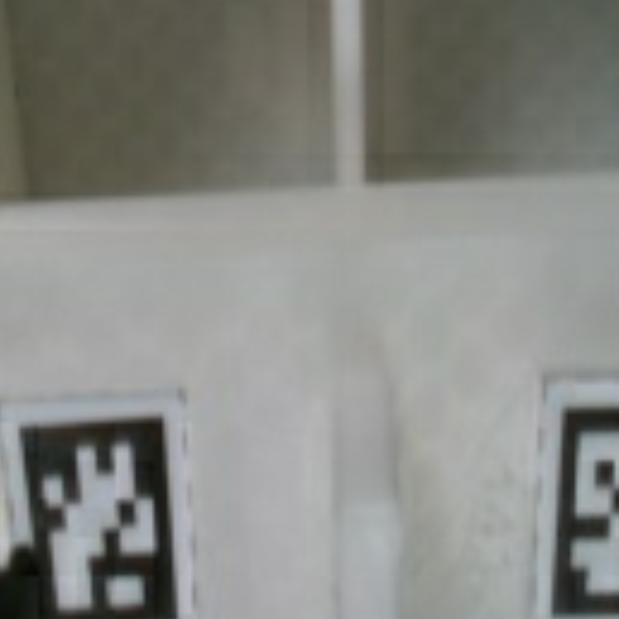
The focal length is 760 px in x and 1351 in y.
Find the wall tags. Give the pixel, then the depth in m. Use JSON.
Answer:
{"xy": [93, 511], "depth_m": 0.104}

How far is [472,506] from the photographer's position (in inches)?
4.09

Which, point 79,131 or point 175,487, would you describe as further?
point 79,131

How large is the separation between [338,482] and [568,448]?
0.112 ft

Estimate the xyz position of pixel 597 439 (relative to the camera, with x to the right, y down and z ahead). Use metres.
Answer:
(0.038, 0.010, 0.101)

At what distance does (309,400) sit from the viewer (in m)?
0.100

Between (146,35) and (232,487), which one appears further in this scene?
(146,35)

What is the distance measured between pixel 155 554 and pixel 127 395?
1.4 cm

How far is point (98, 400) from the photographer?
10.0 cm

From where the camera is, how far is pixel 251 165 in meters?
0.147

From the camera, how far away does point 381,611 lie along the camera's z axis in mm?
86

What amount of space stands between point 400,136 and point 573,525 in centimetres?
5.8

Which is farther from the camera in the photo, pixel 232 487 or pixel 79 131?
pixel 79 131

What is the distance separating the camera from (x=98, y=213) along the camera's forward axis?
0.331 feet

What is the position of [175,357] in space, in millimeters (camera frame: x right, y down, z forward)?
(-17, 3, 98)

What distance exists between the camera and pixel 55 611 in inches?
4.26

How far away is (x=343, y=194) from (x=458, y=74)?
0.051 metres

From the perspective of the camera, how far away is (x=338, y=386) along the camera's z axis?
0.322 ft
